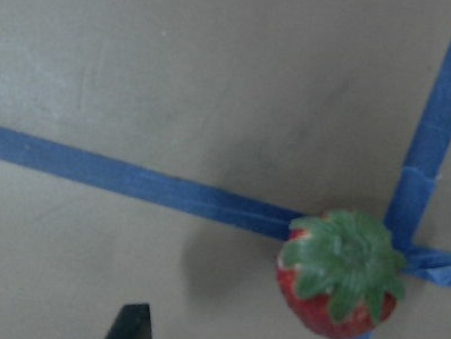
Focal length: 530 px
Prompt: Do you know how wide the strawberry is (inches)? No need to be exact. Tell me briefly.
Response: My estimate is 1 inch.

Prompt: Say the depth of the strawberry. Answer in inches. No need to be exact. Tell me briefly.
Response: I'd say 5 inches.

